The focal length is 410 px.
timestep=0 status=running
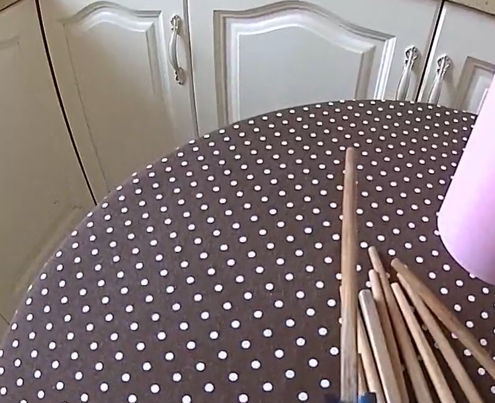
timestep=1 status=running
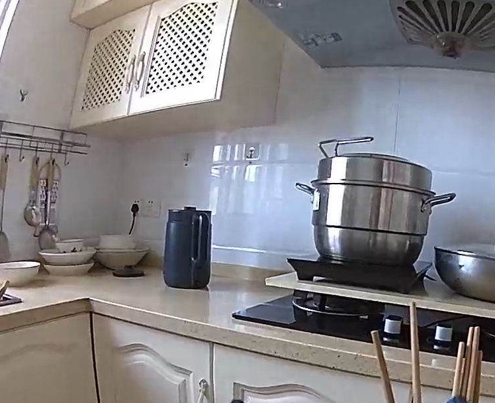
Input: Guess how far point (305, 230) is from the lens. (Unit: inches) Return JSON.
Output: {"estimate_in": 47.8}
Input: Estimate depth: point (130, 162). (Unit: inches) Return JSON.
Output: {"estimate_in": 64.1}
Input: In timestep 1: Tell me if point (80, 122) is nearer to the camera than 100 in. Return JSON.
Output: {"estimate": true}
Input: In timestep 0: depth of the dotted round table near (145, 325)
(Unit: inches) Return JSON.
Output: {"estimate_in": 7.1}
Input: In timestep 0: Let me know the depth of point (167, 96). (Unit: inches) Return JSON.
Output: {"estimate_in": 30.4}
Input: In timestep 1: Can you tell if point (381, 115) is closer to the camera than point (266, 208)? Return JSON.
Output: {"estimate": true}
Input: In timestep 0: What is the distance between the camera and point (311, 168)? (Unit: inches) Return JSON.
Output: {"estimate_in": 10.0}
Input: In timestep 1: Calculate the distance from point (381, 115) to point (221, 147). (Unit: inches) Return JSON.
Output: {"estimate_in": 21.6}
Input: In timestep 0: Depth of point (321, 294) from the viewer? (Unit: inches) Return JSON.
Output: {"estimate_in": 7.3}
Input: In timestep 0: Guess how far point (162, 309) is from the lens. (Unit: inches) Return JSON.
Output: {"estimate_in": 7.3}
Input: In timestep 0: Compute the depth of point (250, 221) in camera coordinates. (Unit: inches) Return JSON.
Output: {"estimate_in": 8.8}
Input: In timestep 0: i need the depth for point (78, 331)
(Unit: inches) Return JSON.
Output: {"estimate_in": 7.1}
